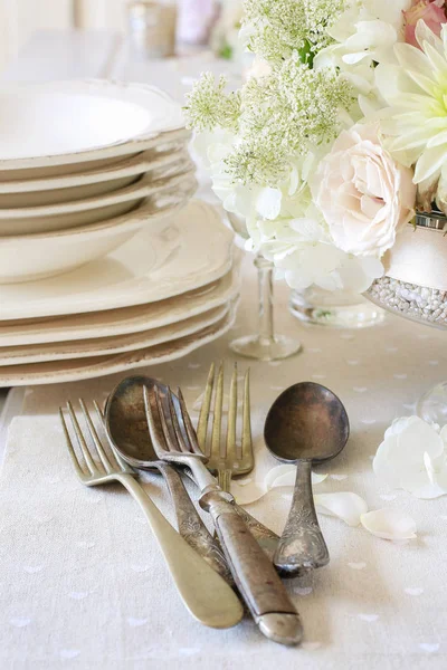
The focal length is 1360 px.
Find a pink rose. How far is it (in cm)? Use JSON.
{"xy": [363, 192], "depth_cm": 70.1}
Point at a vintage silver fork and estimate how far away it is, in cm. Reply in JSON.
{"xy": [225, 519], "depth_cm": 64.5}
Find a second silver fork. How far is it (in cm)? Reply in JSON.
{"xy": [228, 443], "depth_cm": 75.1}
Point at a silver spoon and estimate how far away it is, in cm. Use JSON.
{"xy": [146, 459], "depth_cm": 73.2}
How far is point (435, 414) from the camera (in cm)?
79.0
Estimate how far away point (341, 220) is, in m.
0.705
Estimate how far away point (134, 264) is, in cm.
89.3
